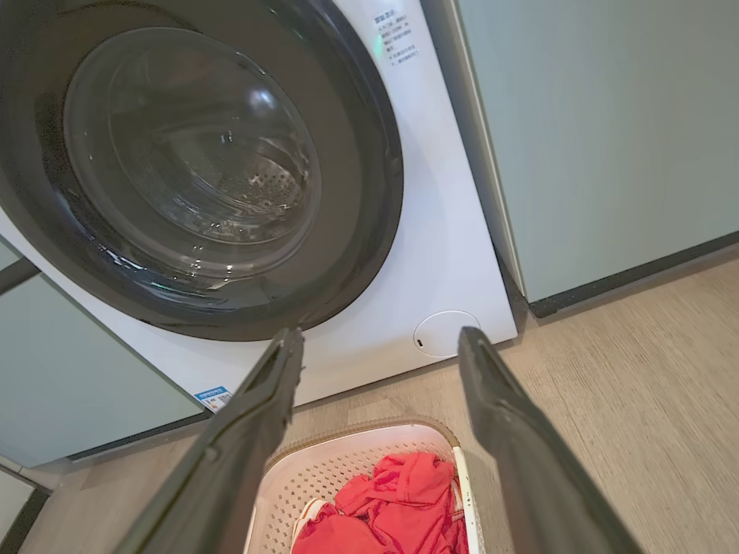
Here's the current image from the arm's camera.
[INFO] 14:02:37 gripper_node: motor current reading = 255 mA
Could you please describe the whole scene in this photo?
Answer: A white front-loading washing machine with a dark round door stands between pale blue-green cabinet panels on a light wood-look floor. In front of it is a light-coloured basket with red fabric inside. Two dark gripper fingers reach in from the bottom of the view.
What's the camera's distance to the basket at (346, 464)?
Answer: Around 546 millimetres.
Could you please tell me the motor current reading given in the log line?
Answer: 255 mA
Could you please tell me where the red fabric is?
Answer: The red fabric is in the light-coloured basket.
nearer the camera? point (88, 43) or point (614, 235)
Answer: The closer one is point (88, 43).
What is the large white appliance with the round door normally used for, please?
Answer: Washing clothes
